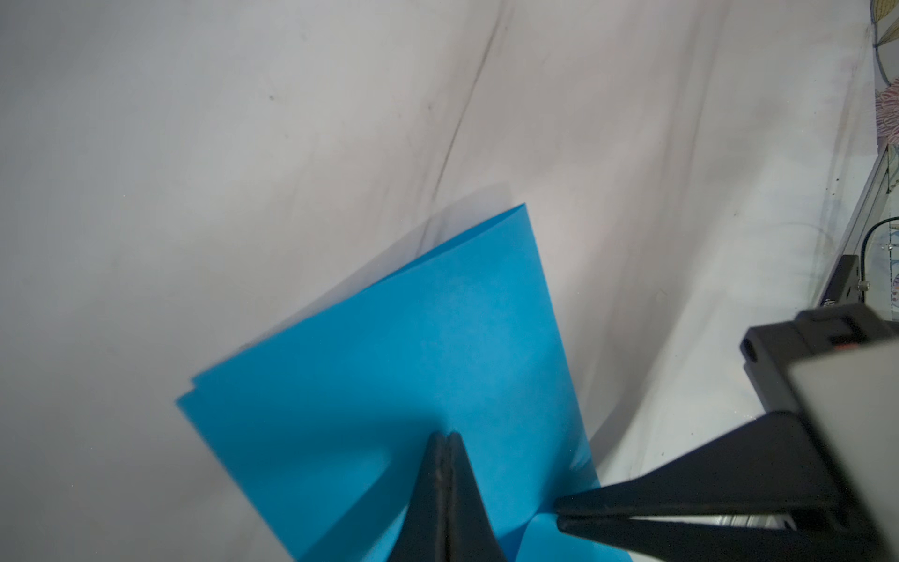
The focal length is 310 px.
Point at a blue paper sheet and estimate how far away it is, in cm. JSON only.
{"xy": [316, 414], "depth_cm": 7.9}
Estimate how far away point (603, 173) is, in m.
0.127
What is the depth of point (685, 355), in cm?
17.2
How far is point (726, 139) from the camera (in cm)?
18.0
